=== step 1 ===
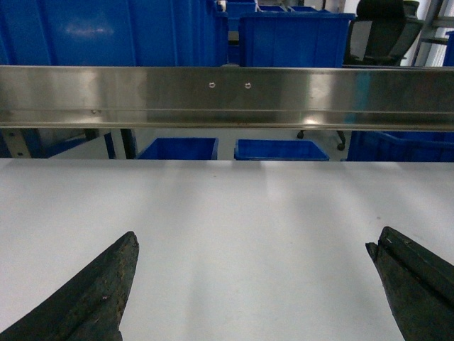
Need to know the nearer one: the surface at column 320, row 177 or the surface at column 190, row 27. surface at column 190, row 27
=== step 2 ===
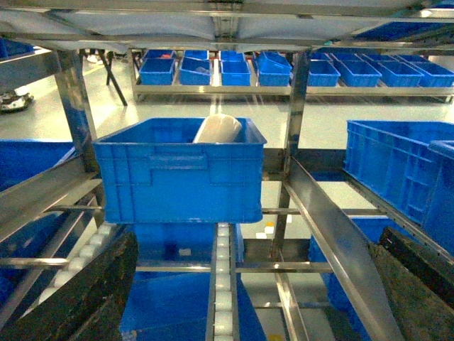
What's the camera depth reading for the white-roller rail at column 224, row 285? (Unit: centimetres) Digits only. 42.9
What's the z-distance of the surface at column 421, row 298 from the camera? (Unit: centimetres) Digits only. 8.2
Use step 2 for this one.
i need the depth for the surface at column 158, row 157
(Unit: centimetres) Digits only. 51.7
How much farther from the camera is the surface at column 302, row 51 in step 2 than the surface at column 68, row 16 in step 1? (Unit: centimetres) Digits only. 39.7
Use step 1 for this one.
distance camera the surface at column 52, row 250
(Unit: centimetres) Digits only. 36.5
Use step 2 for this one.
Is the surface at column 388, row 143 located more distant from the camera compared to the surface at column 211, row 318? yes
